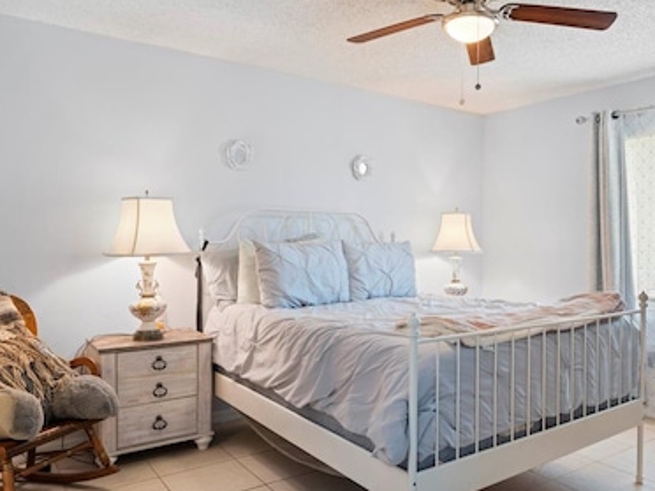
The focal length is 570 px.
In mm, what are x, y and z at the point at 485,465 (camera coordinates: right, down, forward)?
(608, 841, 2151)

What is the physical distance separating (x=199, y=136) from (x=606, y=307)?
2695 mm

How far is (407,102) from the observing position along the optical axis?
4.79 metres

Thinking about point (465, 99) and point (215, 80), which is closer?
point (215, 80)

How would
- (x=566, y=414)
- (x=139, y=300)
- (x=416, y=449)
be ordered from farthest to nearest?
1. (x=139, y=300)
2. (x=566, y=414)
3. (x=416, y=449)

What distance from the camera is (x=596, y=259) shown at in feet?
13.4

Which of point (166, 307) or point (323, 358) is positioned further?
point (166, 307)

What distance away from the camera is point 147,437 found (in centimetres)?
327

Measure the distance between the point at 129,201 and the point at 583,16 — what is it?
254 centimetres

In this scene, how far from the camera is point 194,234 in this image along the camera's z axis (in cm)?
385

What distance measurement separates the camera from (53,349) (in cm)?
345

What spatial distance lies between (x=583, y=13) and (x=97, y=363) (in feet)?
9.57

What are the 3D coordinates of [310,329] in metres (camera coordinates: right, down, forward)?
(-0.07, 0.40, 2.71)

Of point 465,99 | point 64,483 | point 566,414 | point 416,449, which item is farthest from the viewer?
point 465,99

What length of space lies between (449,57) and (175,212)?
2050mm

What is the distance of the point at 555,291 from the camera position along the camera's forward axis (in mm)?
4617

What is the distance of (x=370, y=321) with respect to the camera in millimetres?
2800

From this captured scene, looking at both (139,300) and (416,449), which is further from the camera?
(139,300)

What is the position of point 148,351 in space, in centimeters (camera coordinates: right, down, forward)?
(-97, 58, 328)

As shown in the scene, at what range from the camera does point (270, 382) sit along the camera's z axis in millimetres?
2890

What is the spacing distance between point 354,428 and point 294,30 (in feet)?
7.37

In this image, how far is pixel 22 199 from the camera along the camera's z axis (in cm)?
333

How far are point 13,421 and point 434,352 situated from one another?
171 centimetres
